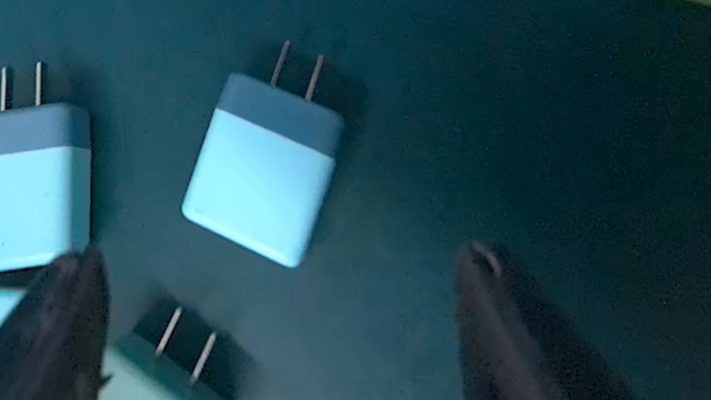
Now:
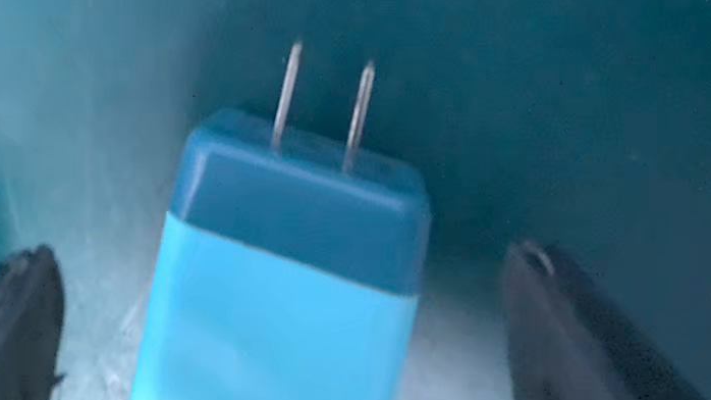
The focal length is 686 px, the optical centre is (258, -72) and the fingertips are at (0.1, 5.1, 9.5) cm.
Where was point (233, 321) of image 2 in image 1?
[241, 161]
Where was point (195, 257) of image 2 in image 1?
[227, 128]
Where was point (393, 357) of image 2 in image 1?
[321, 186]
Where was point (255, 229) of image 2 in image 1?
[260, 117]
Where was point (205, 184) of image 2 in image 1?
[236, 93]
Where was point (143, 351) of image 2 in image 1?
[193, 175]
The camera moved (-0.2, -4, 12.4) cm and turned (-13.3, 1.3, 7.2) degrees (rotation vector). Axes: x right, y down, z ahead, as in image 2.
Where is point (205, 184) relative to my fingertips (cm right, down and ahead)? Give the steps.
Same point in image 1: (236, 93)
Lens distortion: small
Corrected for the turn = (236, 93) rotated by (13.3, -1.3, -7.2) degrees = (232, -66)
Shift in y = -66 - 184 = -250 px
Pixels from centre = -66 - (-72) = 6 px
Depth = (focal length × move down - pixels from centre × move ahead) / shift = (686 × (-4) - 6 × 12.4) / (-250) = (-2744 - 74.4) / (-250) = -2818.4 / (-250) = 11.3 cm
Right of the camera ≈ -0.9 cm
Down from the camera ≈ 3.9 cm
From the fingertips = (right, down, depth) - fingertips = (-0.9, 3.9, 11.3) - (0.1, 5.1, 9.5) = (-1.0, -1.2, 1.8) cm
Is that point where the fingertips would close? no
